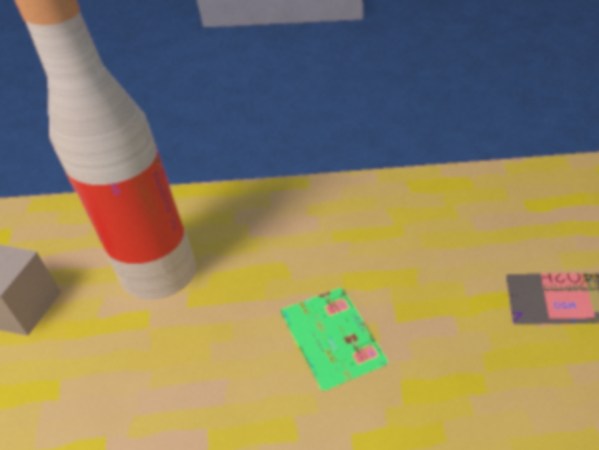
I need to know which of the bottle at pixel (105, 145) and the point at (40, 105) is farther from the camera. The point at (40, 105)
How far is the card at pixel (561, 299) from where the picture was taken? Approximately 50.5 centimeters
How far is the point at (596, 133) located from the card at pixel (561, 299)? Approximately 147.8 centimeters
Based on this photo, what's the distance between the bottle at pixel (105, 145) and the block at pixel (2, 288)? Approximately 14.0 centimeters
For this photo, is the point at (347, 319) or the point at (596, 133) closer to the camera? The point at (347, 319)
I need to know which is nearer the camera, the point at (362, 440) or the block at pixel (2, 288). The point at (362, 440)
